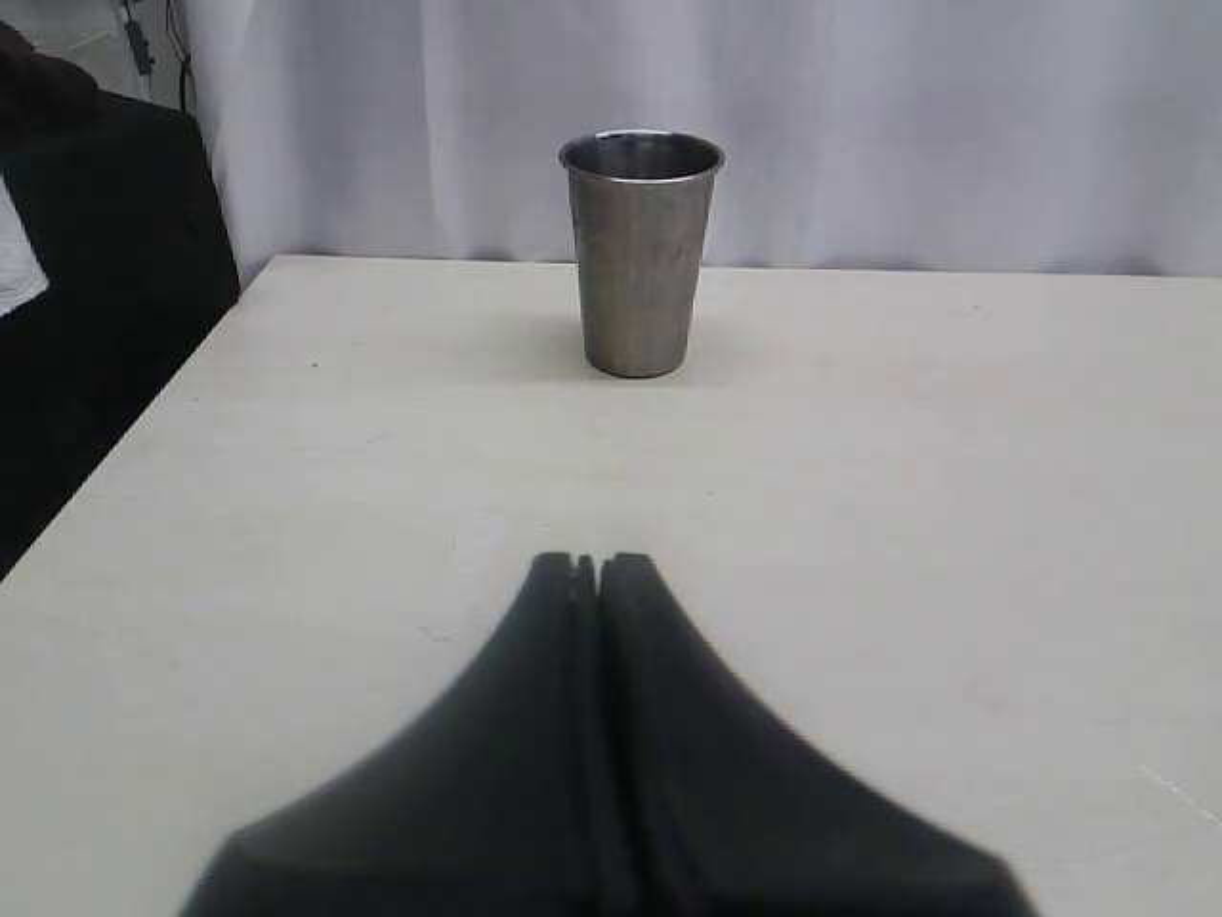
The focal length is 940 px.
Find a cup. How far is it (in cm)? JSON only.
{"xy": [638, 182], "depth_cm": 47.5}
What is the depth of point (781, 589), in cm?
40.3
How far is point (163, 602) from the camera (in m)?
0.392
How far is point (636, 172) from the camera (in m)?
0.561
